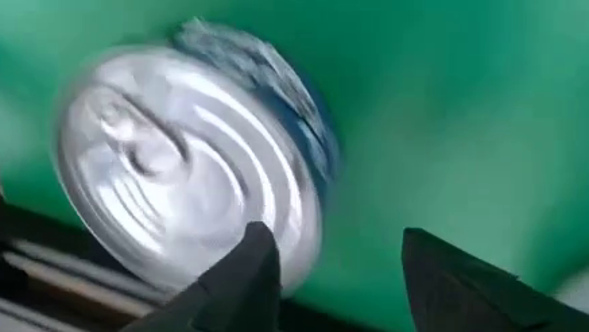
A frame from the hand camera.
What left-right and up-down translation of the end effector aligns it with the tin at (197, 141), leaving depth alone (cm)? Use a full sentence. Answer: The horizontal and vertical correction to target the tin at (197, 141) is 4 cm to the left and 2 cm up.
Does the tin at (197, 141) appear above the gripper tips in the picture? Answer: Yes.
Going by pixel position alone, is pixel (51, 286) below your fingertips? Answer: Yes.
